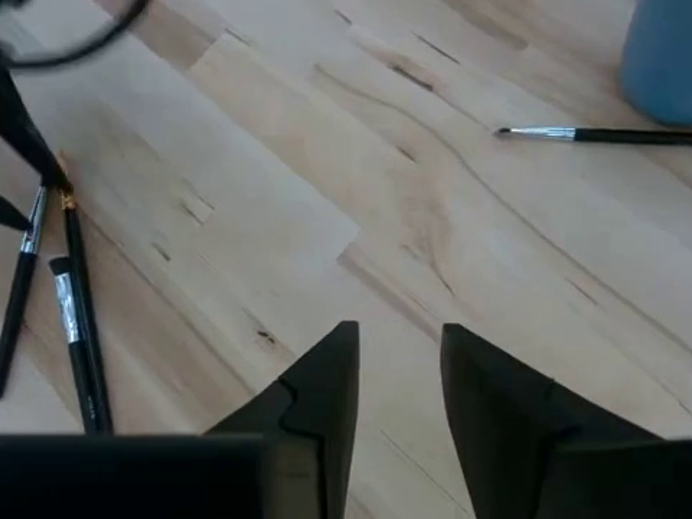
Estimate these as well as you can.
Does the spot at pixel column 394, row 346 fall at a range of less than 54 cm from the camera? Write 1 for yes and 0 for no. 1
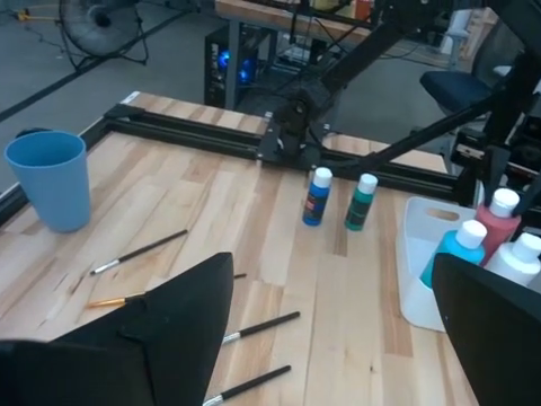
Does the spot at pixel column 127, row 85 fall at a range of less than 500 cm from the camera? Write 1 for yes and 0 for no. 1
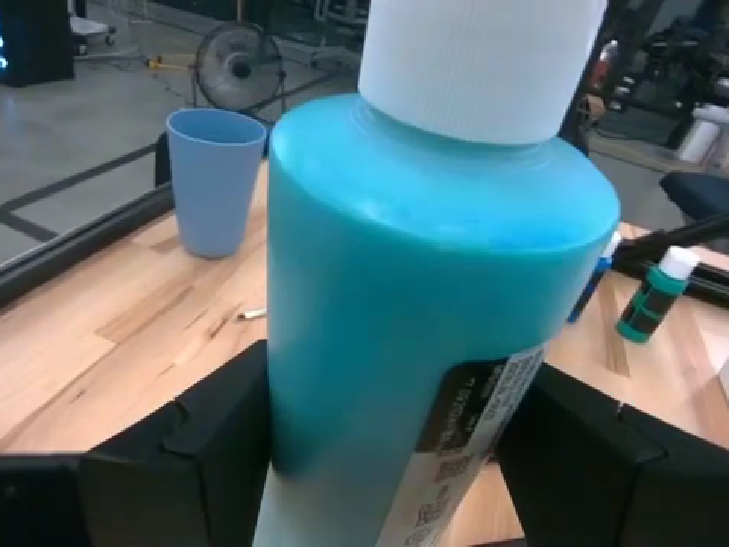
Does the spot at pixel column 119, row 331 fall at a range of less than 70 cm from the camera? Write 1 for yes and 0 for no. 1
